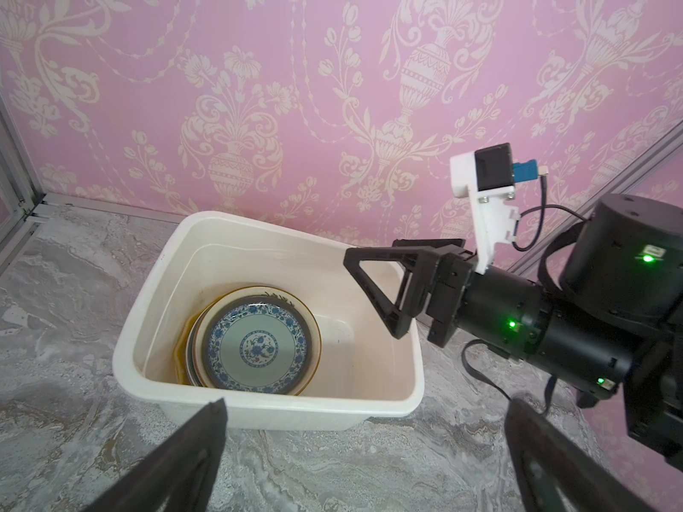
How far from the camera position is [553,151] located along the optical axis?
599mm

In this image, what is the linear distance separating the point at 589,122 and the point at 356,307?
60.2 cm

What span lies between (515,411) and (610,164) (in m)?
0.856

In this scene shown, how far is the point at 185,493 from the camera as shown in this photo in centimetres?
8.4

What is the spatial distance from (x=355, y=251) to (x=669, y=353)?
0.207 meters

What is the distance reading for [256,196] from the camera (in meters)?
0.623

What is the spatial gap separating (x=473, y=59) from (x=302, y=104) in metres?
0.295

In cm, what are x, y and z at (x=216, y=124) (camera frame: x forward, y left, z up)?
(50.9, 21.1, 21.1)

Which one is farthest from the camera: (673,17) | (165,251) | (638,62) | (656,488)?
(656,488)

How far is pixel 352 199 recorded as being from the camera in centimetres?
64.9

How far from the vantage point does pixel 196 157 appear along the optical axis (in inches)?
21.67

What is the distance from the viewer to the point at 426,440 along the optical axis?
497mm

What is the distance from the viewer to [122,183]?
57.8cm

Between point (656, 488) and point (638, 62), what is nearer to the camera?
point (638, 62)

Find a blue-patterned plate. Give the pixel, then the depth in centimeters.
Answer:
(254, 346), 44.7 centimeters

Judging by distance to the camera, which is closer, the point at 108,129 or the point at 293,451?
the point at 293,451

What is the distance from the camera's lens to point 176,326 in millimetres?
402

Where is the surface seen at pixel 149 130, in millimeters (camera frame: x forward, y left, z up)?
(509, 318, 197)
